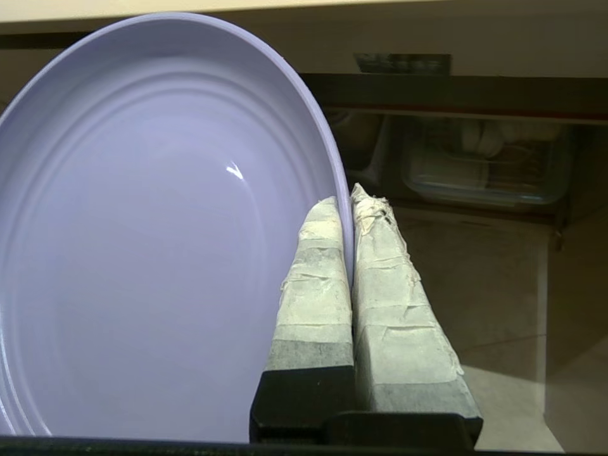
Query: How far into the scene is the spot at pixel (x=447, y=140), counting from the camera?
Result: 31.3 in
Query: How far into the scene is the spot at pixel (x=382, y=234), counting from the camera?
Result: 4.2 in
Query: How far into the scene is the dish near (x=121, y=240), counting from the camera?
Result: 7.2 in
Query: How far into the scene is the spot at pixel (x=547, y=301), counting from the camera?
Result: 34.6 in
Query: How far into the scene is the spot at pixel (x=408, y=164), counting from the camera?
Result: 31.5 in
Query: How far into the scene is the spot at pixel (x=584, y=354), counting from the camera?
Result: 25.1 in
